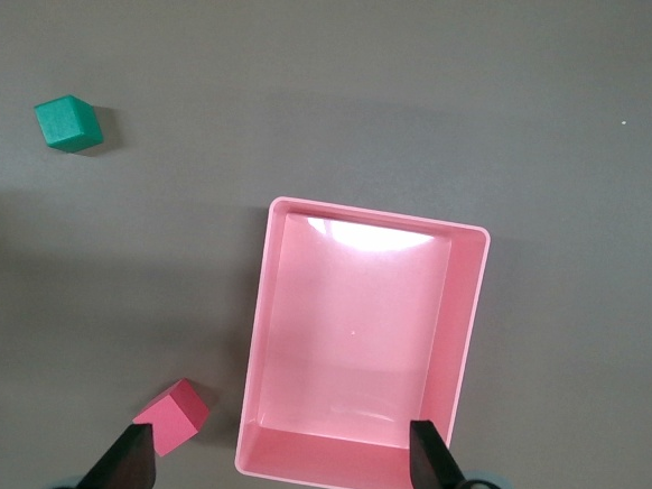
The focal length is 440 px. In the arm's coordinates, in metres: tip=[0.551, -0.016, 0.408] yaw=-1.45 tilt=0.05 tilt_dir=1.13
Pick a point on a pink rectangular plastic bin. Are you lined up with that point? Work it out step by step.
Pink rectangular plastic bin: pixel (366, 305)
Going straight down, the gripper lands at: (312, 288)
Error right in the image: about 0.072 m
Error up in the image: about -0.024 m
Image right, in the arm's axes = (cos(yaw), sin(yaw)) = (cos(-1.45), sin(-1.45)) = (0.121, -0.993)
Image up, in the arm's axes = (-sin(yaw), cos(yaw)) = (0.993, 0.121)
Move = error right * image right + error up * image up = 0.072 * (0.121, -0.993) + (-0.024) * (0.993, 0.121) = (-0.015, -0.074) m
New position = tip + move = (0.551, -0.016) + (-0.015, -0.074) = (0.536, -0.090) m
Distance to move = sqrt((-0.015)^2 + (-0.074)^2) = 0.076 m
Lined up (within 0.02 m)? 0.076 >= 0.02, so no
